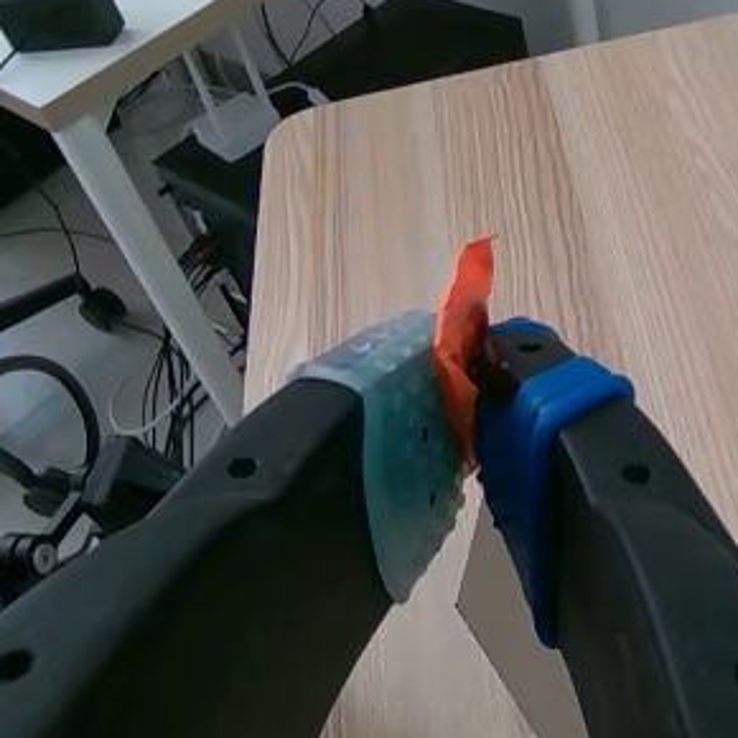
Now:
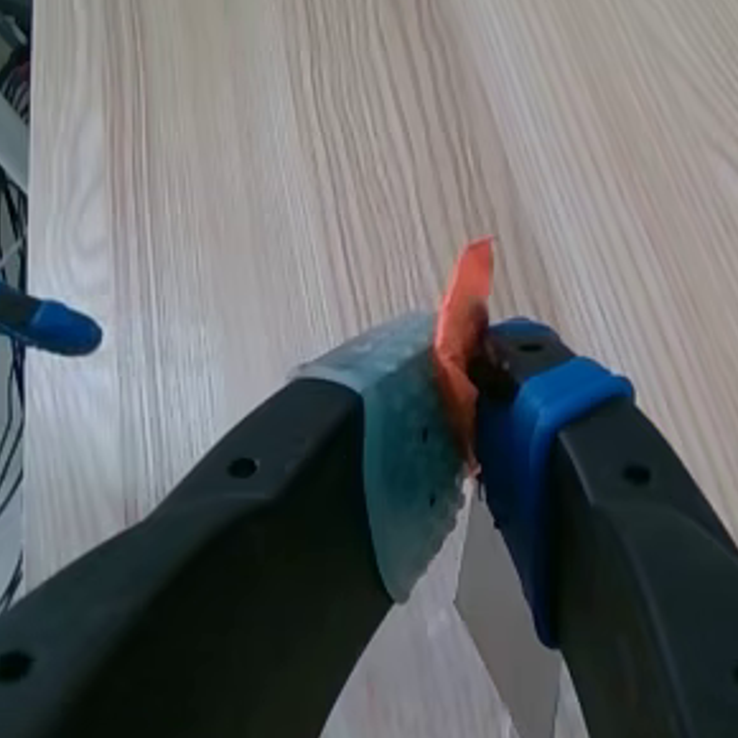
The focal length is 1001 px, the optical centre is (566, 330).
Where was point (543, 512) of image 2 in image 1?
on the gripper
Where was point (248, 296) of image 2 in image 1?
hidden
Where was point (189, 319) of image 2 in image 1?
hidden
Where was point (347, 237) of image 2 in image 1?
hidden
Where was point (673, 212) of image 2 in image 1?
out of view
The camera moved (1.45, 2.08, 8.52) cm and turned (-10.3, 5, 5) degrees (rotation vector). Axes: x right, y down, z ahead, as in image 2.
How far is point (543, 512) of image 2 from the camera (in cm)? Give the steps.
Match in image 1: it moves with the camera, so can't triangulate
Depth by eye: about 10.4 cm
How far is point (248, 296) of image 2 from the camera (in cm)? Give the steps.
Match in image 1: hidden, so can't triangulate
Depth by eye: about 38.8 cm
